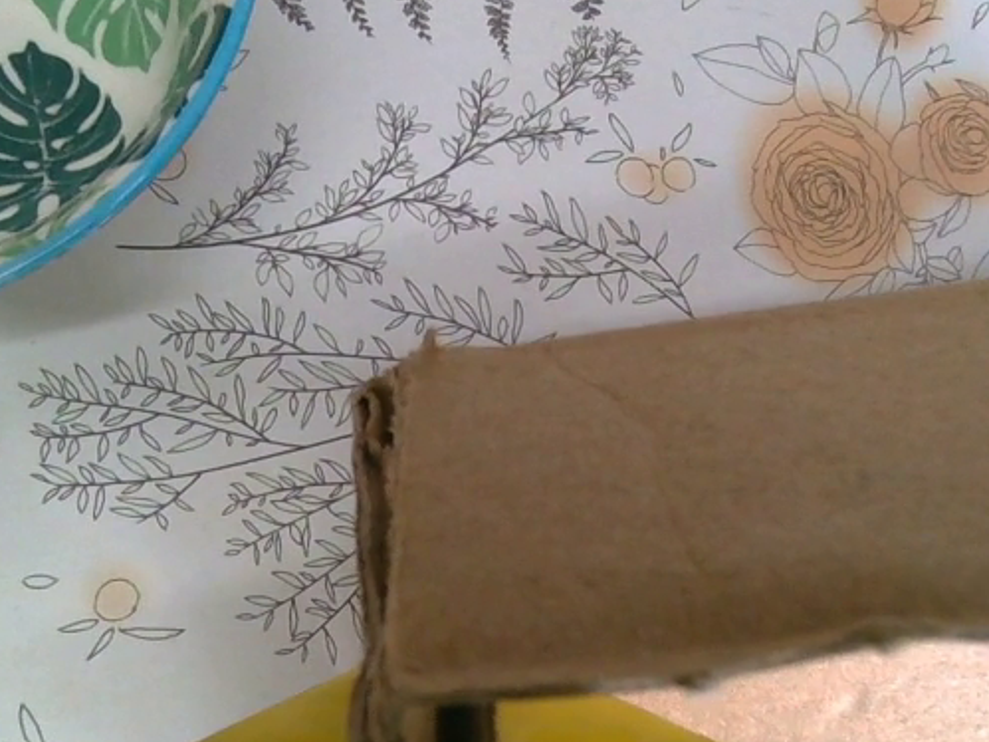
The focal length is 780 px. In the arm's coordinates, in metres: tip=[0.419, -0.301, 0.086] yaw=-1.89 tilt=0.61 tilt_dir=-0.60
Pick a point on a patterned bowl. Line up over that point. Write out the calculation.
Patterned bowl: pixel (0, 84)
Going straight down, the gripper lands at: (390, 621)
Offset right in the picture ~ -0.074 m
Offset up in the picture ~ 0.103 m
Picture right, in the arm's axes = (cos(yaw), sin(yaw)) = (cos(-1.89), sin(-1.89)) = (-0.314, -0.949)
Picture up, in the arm's axes = (-sin(yaw), cos(yaw)) = (0.949, -0.314)
Move = offset right * picture right + offset up * picture up = -0.074 * (-0.314, -0.949) + 0.103 * (0.949, -0.314) = (0.121, 0.038) m
Goal = tip + move = (0.419, -0.301) + (0.121, 0.038) = (0.540, -0.263) m
Distance to move = sqrt(0.121**2 + 0.038**2) = 0.127 m
Lined up before the move (within 0.02 m)? 0.127 >= 0.02, so no
